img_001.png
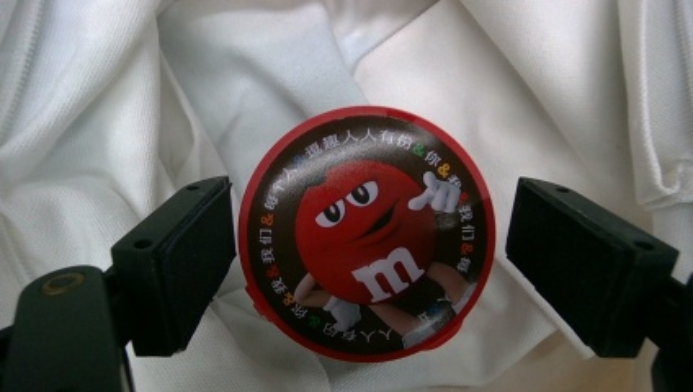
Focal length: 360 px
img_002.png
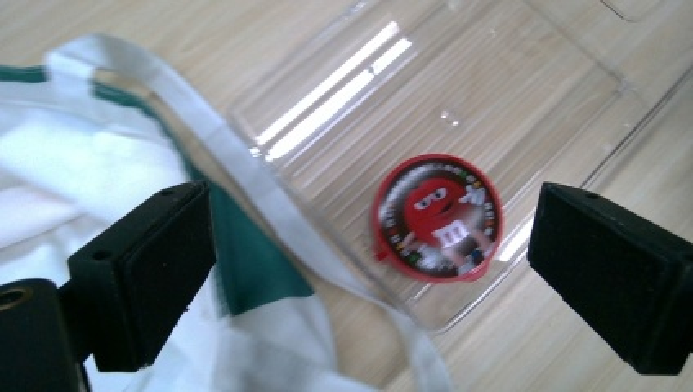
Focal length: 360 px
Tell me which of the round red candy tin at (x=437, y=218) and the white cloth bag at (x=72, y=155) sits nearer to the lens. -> the round red candy tin
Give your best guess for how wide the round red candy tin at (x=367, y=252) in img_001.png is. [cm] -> about 6.2 cm
